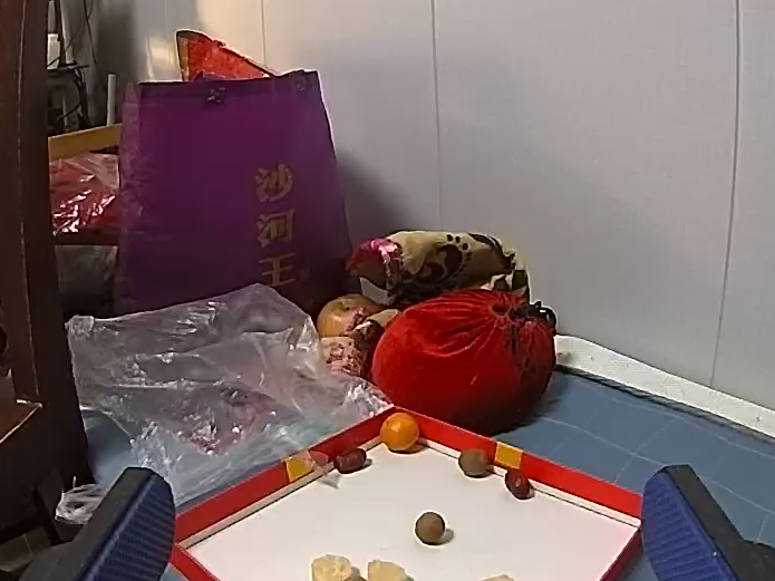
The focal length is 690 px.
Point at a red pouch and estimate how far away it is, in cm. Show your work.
Pixel: (468, 358)
Edges: (388, 327), (548, 380)
Size in the image = sqrt((548 - 388)^2 + (380 - 327)^2) = 169 px
Physical size: about 16.3 cm
Depth = focal length * physical size / size in the image = 690 * 16.3 / 169 = 66.6 cm
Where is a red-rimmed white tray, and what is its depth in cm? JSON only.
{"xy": [245, 544], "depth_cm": 47.2}
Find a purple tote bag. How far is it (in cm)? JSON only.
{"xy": [226, 167], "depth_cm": 67.6}
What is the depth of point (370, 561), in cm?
43.3
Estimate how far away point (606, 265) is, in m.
0.724
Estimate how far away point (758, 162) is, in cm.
56.3
